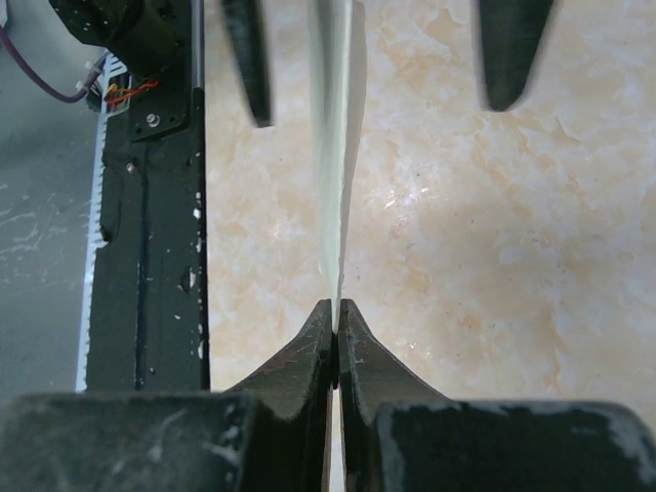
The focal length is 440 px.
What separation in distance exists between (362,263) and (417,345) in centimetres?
7.6

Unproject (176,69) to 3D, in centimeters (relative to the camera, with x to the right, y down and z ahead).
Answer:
(-15.9, -18.7, 47.6)

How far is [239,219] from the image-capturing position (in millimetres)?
398

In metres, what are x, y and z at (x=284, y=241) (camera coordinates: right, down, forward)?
(-0.036, -0.004, 0.375)

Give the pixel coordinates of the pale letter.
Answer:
(336, 133)

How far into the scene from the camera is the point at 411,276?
32.8 cm

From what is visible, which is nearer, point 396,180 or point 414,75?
point 396,180

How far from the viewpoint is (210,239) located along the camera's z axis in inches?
15.87

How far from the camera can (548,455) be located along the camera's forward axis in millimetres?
30

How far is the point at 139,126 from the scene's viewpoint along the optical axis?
46.7cm

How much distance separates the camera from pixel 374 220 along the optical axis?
0.352m

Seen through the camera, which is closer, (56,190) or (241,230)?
(241,230)

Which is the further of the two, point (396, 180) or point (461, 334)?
point (396, 180)

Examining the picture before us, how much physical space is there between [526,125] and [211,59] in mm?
328

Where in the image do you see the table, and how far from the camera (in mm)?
[580, 256], 291 mm

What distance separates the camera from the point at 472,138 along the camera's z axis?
345mm

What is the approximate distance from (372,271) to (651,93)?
24.0 centimetres

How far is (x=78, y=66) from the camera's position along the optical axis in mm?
546

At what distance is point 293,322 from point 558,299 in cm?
19.2
